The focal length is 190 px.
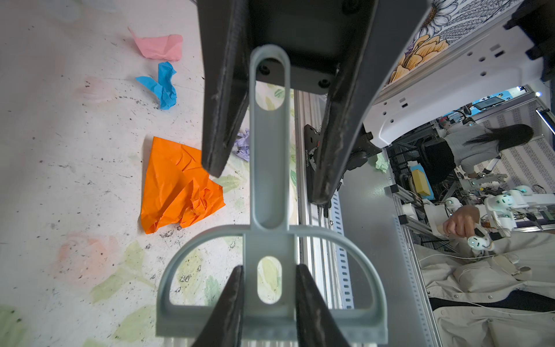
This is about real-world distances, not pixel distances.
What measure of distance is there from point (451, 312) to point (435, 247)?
26.5cm

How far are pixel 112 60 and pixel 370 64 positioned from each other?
0.322 meters

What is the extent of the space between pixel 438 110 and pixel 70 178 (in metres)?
0.467

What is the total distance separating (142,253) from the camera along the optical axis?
0.208 m

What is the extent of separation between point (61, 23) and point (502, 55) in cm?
53.8

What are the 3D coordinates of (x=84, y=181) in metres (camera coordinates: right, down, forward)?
(-0.189, 0.014, 0.198)

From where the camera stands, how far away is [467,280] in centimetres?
69.4

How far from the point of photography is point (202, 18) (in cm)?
7.4

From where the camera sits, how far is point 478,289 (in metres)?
0.668

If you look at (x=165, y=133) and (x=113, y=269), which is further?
(x=165, y=133)

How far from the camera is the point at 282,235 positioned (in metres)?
0.090

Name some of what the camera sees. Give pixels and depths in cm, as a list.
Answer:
- grey-blue hand brush (272, 168): 9.0 cm

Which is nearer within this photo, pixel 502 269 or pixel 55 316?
pixel 55 316

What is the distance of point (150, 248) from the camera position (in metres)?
0.213

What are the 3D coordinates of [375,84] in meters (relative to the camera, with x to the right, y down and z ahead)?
(0.039, -0.029, 0.073)

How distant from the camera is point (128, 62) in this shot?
269 millimetres

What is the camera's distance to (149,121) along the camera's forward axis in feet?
0.854

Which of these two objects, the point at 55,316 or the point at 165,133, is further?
the point at 165,133
